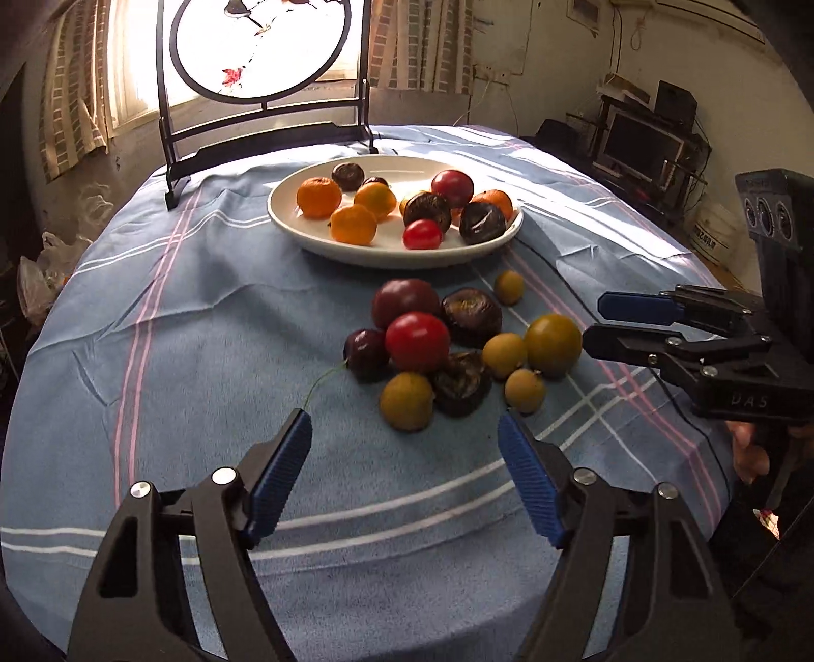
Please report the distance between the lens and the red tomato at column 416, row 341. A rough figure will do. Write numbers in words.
fifteen centimetres
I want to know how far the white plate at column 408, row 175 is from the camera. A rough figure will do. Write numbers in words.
thirty-seven centimetres
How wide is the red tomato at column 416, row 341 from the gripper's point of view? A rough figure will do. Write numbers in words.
three centimetres
